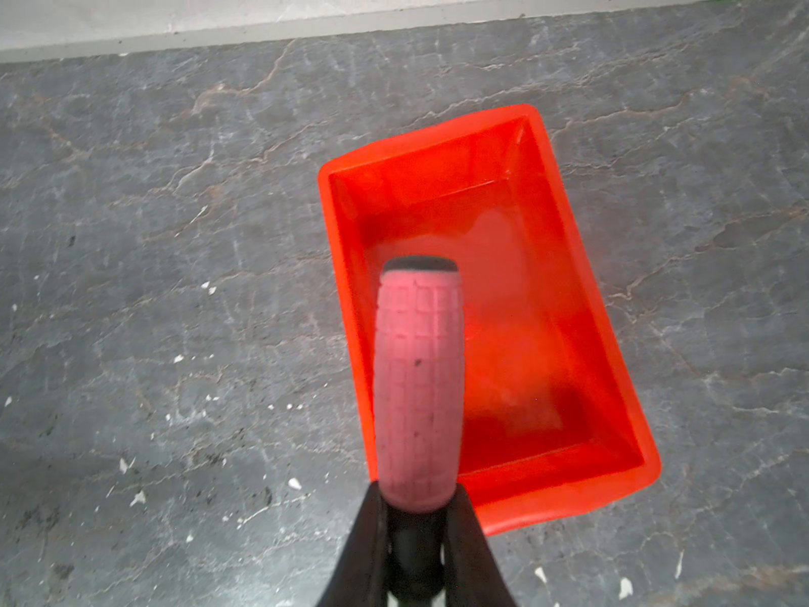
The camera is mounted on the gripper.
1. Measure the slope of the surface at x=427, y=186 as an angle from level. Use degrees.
88 degrees.
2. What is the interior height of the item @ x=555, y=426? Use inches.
2.3 in.
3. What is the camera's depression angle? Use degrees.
75 degrees.
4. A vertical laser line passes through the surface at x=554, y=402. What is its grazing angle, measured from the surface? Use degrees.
89 degrees.
